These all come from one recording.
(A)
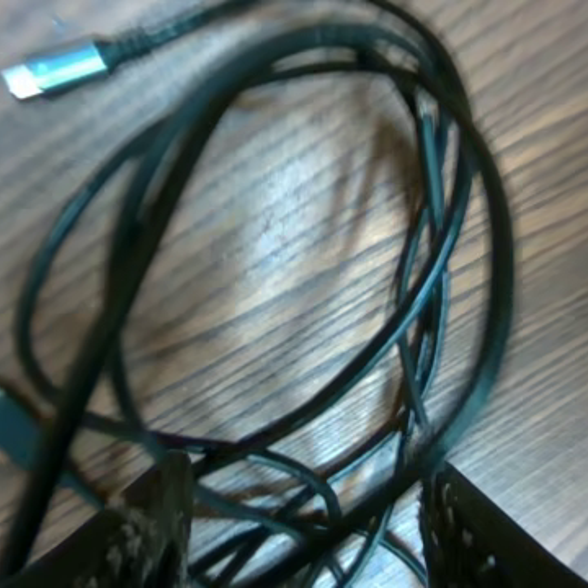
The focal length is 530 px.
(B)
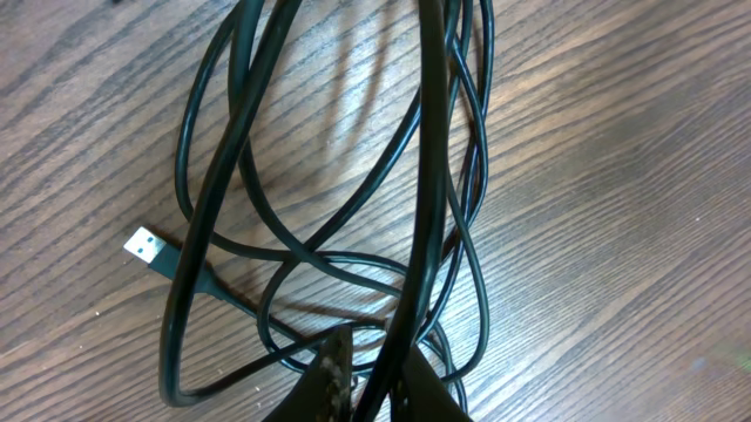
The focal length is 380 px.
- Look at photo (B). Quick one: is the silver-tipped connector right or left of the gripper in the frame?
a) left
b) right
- a)
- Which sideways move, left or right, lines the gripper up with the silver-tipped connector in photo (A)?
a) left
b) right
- a)
